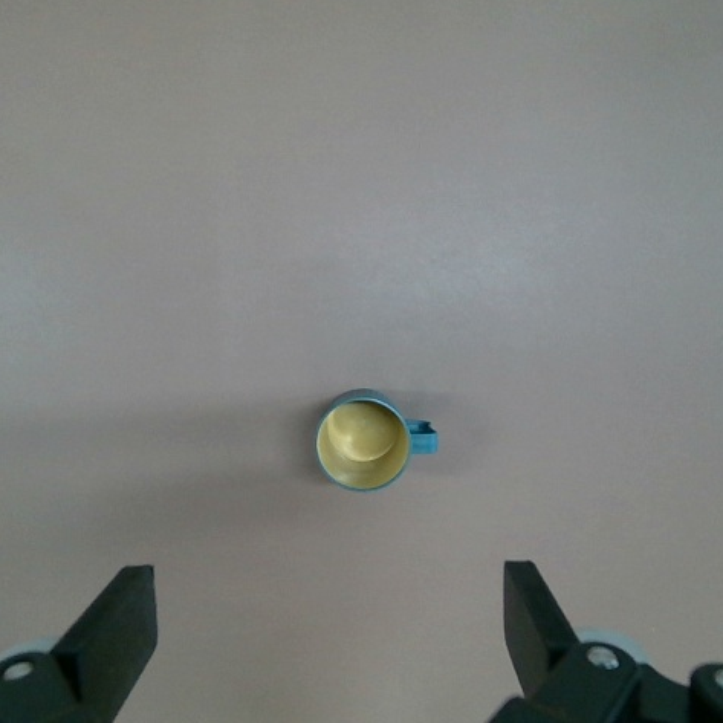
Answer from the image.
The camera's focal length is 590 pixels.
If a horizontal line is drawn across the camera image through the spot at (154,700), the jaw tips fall above it.
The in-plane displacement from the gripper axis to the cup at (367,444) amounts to 1.3 centimetres to the right and 7.6 centimetres down.
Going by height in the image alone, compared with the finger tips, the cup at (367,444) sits higher.
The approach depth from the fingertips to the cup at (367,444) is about 42.6 centimetres.
